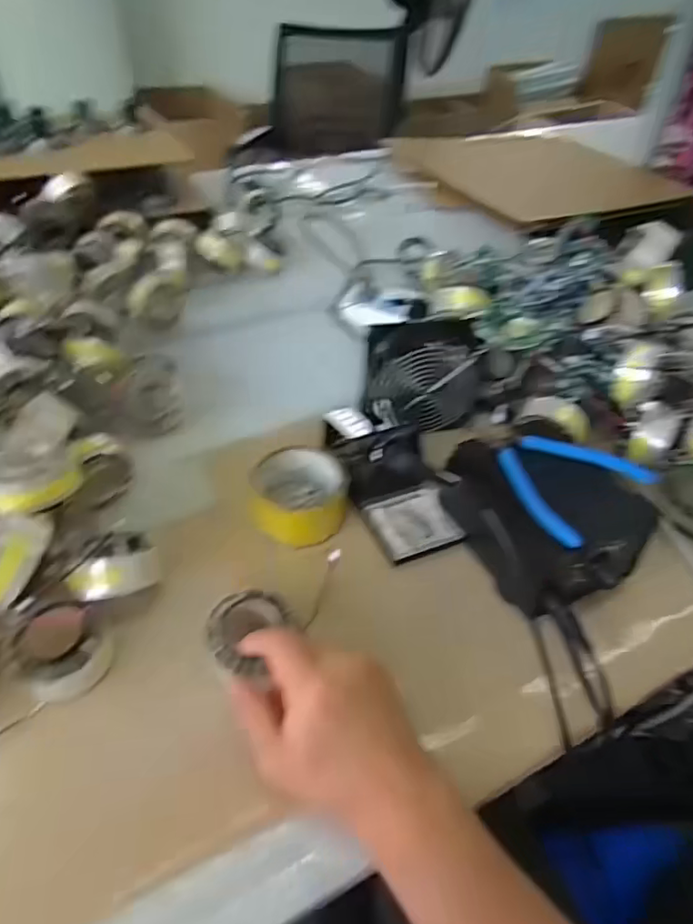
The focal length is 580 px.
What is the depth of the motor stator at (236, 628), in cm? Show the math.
Opposite edges: (261, 590), (232, 676)
Physical span ≈ 6.5 cm
Apparent span = √((261 − 232)² + (676 − 590)²) = 91 px
Distance from the camera = focal length × physical span / apparent span = 580 × 6.5 / 91 = 41.4 cm
